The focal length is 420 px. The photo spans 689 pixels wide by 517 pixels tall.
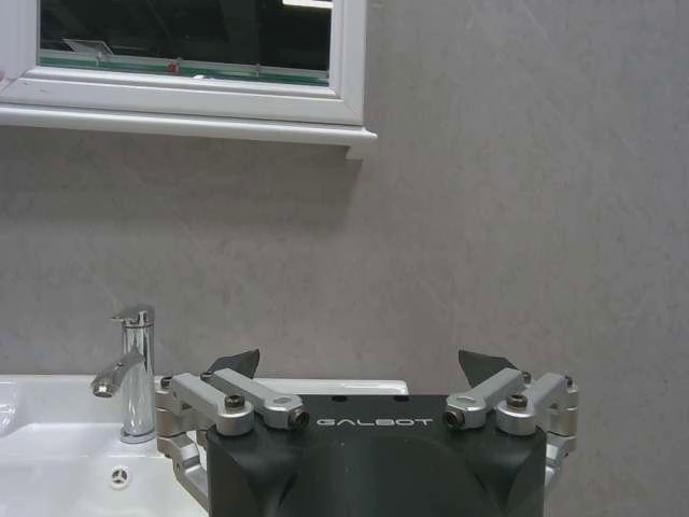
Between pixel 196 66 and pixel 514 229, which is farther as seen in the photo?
pixel 514 229

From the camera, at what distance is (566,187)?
2.367 ft

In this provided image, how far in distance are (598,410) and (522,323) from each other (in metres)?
0.217

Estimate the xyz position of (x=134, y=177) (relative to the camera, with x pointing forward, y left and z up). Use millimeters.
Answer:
(651, 321, 134)

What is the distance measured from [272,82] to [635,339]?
755 millimetres

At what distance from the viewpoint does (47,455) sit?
54.3 cm

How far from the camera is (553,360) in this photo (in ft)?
2.401

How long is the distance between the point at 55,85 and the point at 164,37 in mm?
157

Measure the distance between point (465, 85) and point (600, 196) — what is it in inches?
12.09

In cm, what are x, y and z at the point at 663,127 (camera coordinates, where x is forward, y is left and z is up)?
(73.2, -57.5, 24.0)

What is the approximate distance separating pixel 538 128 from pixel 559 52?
136 millimetres

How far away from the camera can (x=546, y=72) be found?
2.327 ft

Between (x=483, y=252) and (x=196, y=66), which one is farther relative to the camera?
(x=483, y=252)

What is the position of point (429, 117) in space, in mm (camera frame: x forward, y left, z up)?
(694, -149, 241)

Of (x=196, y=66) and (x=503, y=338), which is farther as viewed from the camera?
(x=503, y=338)

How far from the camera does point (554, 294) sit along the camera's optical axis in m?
0.727

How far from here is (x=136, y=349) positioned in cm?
57.2

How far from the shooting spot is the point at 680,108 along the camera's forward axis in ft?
2.405

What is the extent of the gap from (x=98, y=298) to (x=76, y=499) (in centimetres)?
27.8

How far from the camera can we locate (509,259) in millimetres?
718

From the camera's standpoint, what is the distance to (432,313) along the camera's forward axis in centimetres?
70.9
